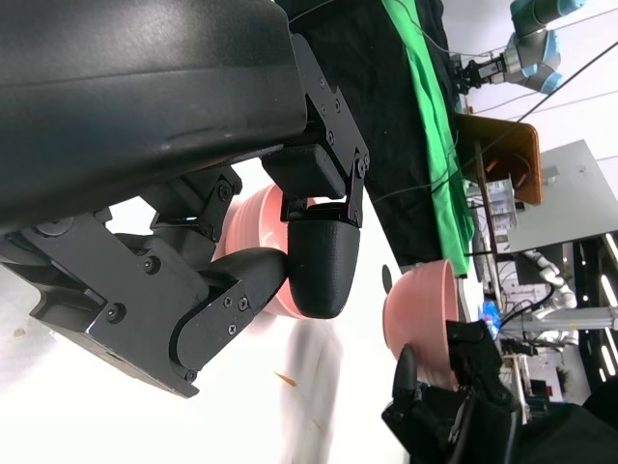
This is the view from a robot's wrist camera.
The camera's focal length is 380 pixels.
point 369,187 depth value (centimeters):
102.7
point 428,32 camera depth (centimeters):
104.5
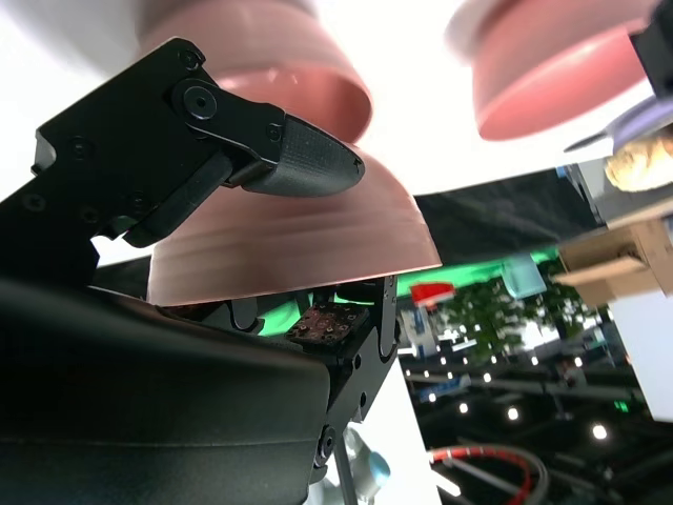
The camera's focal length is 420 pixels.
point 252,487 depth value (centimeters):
7.3
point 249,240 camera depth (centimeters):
10.9
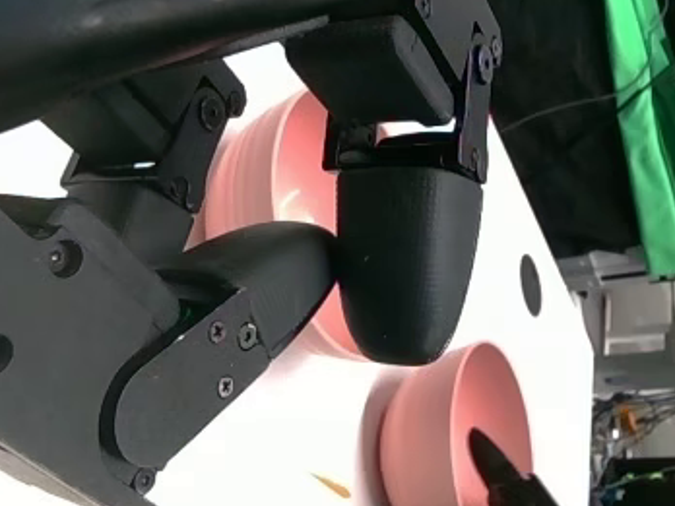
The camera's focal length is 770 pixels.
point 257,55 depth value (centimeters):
38.2
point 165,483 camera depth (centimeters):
28.6
